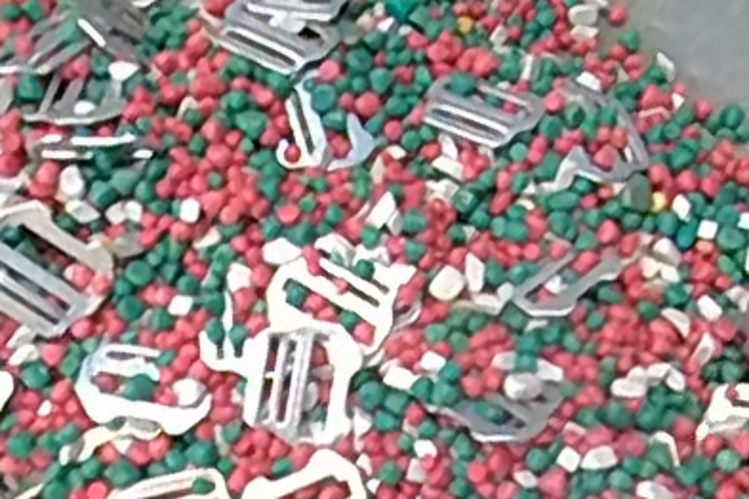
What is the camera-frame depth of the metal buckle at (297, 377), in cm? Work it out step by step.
Opposite edges: (314, 321), (314, 445)
Physical span across the view ≈ 5.5 cm
Apparent span = 445 - 321 = 124 px
Focal length ≈ 1060 px
Distance from the camera = focal length × physical span / apparent span = 1060 × 5.5 / 124 = 47.0 cm
